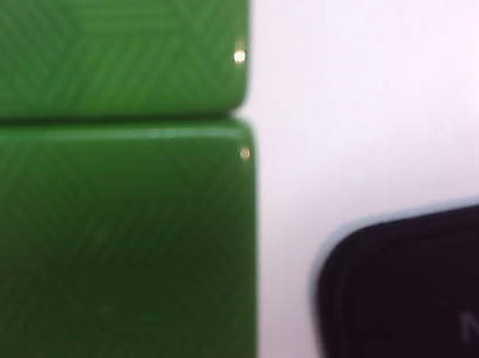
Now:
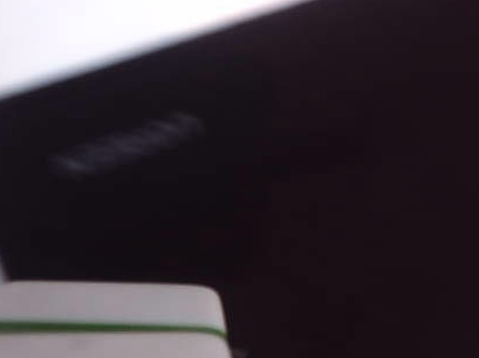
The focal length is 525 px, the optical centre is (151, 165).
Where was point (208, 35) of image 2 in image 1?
out of view
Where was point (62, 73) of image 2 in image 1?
out of view
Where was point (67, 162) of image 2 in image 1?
[469, 318]
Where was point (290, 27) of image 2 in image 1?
out of view
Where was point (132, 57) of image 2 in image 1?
out of view
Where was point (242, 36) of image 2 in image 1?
out of view
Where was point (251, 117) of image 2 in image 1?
out of view
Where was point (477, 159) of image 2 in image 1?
out of view
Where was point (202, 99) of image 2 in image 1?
out of view
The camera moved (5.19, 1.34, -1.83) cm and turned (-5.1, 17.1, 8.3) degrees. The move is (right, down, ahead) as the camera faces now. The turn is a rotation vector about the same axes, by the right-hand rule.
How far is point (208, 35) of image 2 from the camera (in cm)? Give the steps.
Same point in image 1: out of view, so can't triangulate
Depth ≈ 13.5 cm
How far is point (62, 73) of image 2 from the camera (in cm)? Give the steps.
Same point in image 1: out of view, so can't triangulate
Depth ≈ 13.1 cm
